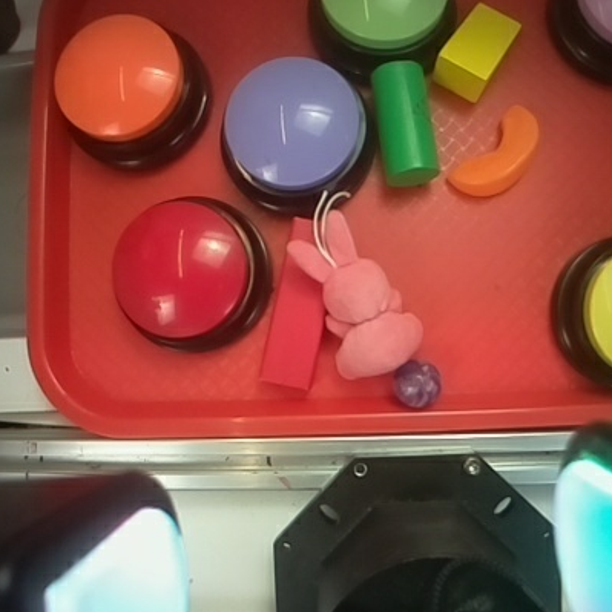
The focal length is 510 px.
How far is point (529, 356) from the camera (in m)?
0.29
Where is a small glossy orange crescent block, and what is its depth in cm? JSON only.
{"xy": [497, 155], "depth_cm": 28.2}
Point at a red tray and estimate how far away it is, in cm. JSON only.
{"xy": [522, 332], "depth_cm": 29.0}
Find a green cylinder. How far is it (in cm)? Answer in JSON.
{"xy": [404, 121], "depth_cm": 26.7}
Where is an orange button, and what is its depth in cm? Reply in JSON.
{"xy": [120, 77], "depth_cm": 26.7}
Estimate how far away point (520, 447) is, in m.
0.28
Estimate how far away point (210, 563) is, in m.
0.28
